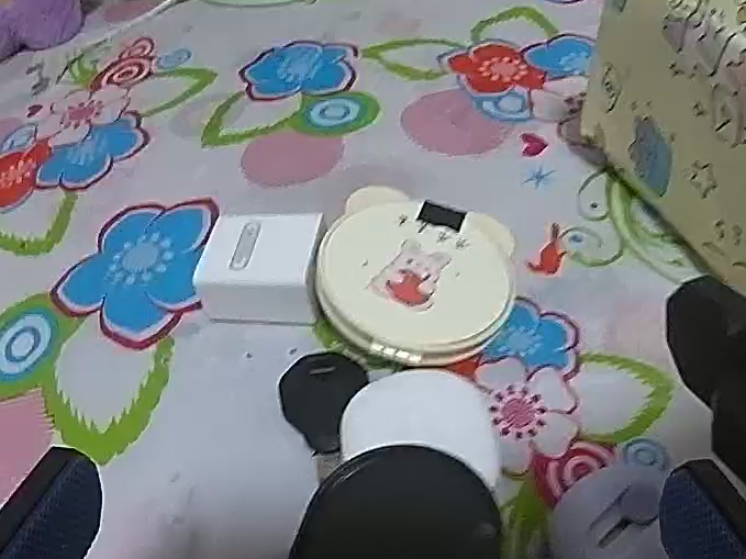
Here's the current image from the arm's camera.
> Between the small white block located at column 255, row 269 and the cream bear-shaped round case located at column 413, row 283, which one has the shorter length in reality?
the small white block
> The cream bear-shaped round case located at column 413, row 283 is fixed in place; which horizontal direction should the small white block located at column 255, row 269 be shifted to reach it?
right
